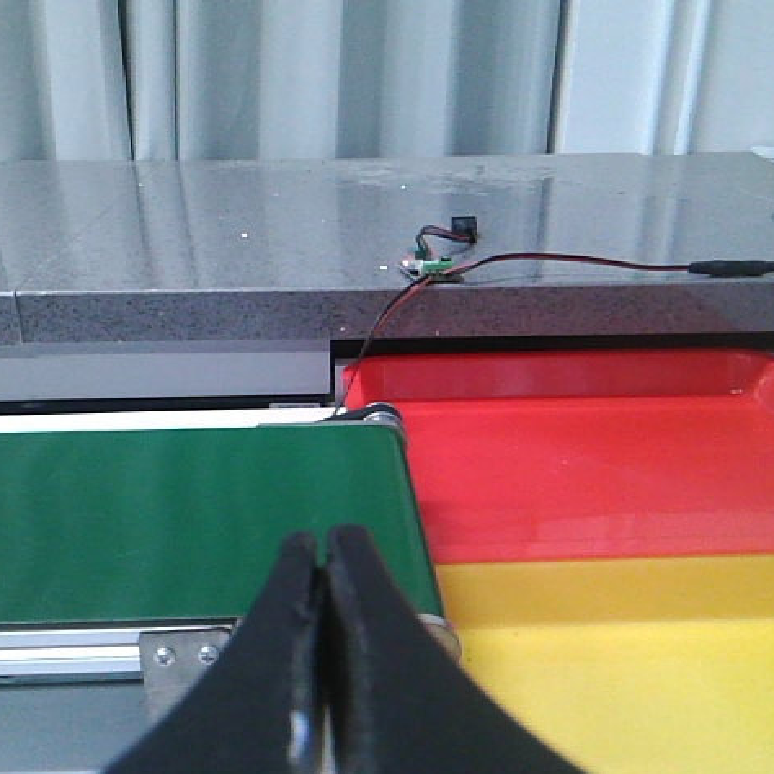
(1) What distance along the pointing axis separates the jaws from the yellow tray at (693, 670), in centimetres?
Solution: 19 cm.
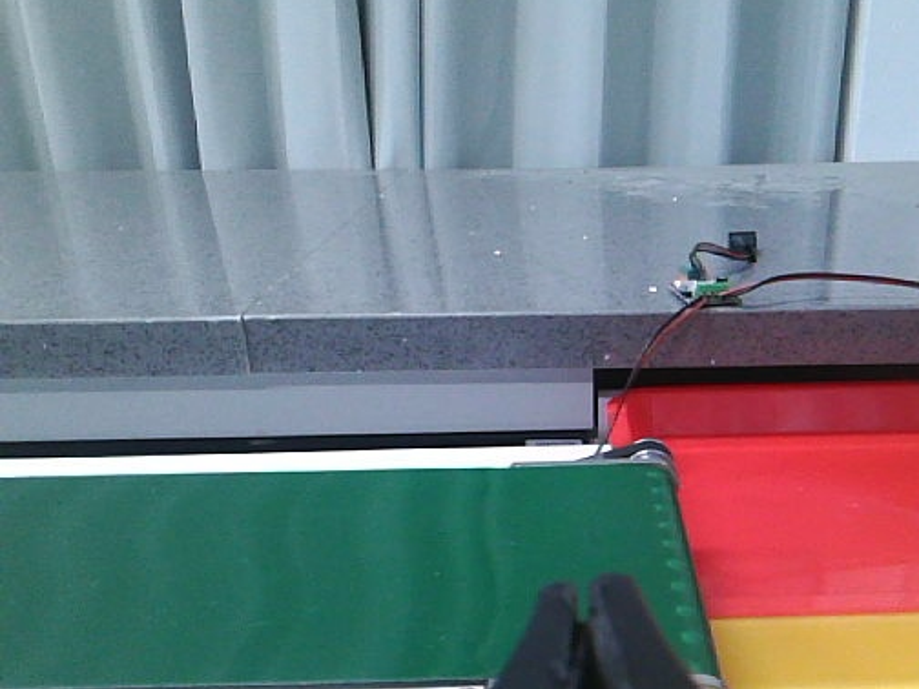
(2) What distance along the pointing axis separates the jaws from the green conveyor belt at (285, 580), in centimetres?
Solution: 20 cm.
